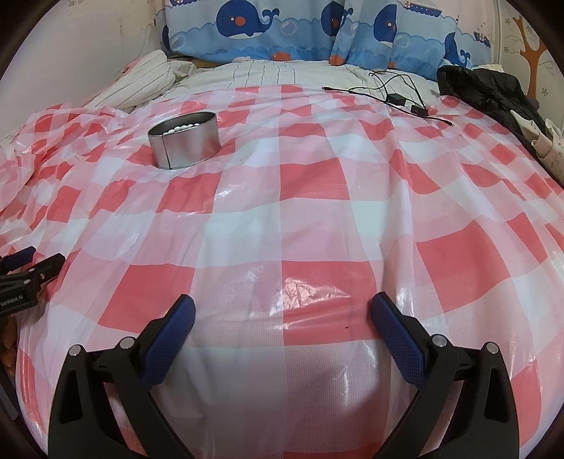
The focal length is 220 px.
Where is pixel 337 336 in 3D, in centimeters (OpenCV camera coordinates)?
(2.5, 4.5, 9.0)

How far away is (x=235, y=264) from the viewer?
0.130m

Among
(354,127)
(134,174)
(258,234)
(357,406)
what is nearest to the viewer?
(357,406)

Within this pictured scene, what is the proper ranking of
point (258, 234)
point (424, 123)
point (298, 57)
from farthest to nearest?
point (298, 57)
point (424, 123)
point (258, 234)

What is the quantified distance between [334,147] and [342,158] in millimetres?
27

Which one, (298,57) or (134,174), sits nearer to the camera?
(134,174)

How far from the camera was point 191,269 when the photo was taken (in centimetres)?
12.8

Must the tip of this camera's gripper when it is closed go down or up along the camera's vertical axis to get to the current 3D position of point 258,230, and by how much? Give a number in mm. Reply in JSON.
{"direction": "up", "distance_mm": 41}

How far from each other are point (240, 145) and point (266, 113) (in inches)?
5.18

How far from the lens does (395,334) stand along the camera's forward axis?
7.6 cm

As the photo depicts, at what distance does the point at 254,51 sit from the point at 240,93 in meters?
0.596

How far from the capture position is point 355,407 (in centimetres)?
6.7

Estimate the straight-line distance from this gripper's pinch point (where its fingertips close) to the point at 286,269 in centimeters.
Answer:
1.8

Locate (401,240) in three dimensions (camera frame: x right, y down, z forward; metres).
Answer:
(0.073, 0.003, 0.121)

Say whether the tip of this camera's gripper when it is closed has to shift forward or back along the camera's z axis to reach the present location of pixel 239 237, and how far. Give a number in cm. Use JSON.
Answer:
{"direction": "forward", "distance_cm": 2.0}

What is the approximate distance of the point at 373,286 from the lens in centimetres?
11.1

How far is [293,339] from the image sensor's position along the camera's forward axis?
91 millimetres

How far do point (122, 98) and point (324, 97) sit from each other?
646mm

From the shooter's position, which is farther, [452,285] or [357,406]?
[452,285]

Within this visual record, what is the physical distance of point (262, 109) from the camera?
0.336m

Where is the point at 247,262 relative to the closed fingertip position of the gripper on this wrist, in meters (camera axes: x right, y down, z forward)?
(-0.023, -0.021, 0.002)

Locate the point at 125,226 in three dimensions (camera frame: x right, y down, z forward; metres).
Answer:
(-0.143, -0.009, 0.159)

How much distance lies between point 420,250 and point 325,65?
3.010ft

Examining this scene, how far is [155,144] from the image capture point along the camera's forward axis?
22.2 cm

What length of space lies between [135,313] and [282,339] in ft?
0.282

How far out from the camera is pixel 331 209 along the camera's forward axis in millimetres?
160

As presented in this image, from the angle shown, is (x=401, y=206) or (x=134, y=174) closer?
(x=401, y=206)
